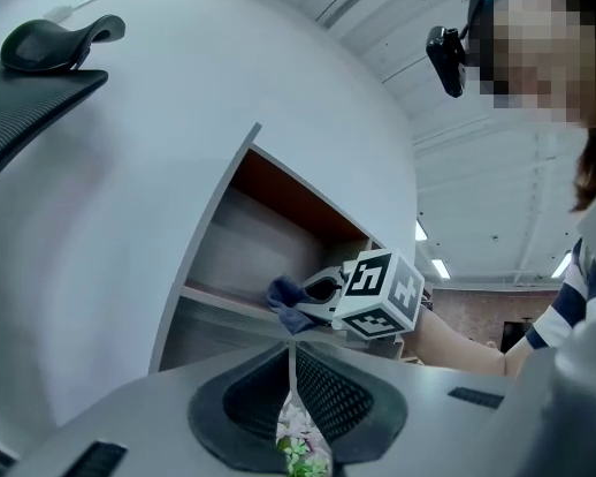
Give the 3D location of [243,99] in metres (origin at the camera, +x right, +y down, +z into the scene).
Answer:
(-0.142, -0.376, 0.395)

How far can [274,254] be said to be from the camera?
0.385m

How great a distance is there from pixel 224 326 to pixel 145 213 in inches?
10.22

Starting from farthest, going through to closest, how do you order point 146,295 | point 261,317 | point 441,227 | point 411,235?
point 441,227
point 411,235
point 146,295
point 261,317

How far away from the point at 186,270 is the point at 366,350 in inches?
22.96

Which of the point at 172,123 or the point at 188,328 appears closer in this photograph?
the point at 188,328

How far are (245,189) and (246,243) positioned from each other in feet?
0.368

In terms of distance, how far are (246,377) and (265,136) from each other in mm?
487

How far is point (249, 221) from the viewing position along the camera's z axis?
0.361 m

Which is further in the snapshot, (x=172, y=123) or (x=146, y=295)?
(x=172, y=123)

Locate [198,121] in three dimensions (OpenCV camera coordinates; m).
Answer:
(-0.219, -0.268, 0.324)

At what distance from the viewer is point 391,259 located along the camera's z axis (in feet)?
0.537

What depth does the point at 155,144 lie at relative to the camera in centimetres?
27.1

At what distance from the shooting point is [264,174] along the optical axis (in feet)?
0.934

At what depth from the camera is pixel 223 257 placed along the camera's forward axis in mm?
321

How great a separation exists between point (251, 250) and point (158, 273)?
0.185 m

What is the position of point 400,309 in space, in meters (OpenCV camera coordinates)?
(0.100, 0.067, 0.146)

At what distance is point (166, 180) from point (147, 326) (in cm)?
27.3

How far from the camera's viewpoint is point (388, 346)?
0.469 m

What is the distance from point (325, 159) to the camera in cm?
53.1

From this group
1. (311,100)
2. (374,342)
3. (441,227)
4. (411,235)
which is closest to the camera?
(374,342)

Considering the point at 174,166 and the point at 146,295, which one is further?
the point at 174,166

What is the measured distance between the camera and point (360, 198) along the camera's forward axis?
615mm
